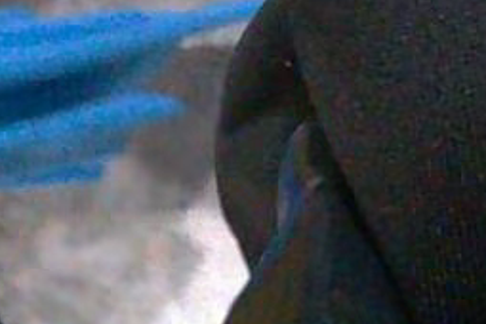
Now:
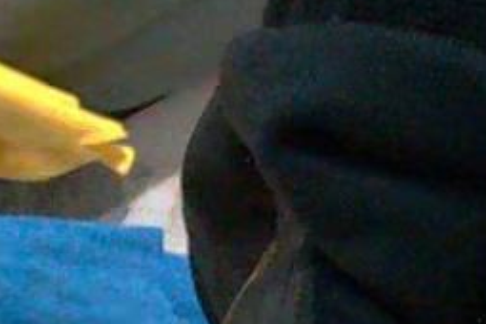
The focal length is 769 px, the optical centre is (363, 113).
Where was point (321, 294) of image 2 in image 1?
on the gripper
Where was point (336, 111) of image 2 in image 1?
moved
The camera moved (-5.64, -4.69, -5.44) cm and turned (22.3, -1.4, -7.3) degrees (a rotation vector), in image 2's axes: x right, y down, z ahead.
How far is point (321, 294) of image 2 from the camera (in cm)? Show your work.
In image 1: it moves with the camera, so can't triangulate
Depth by eye ≈ 6.2 cm
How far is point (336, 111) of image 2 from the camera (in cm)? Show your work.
In image 1: it moved, so can't triangulate
Depth by eye ≈ 6.8 cm
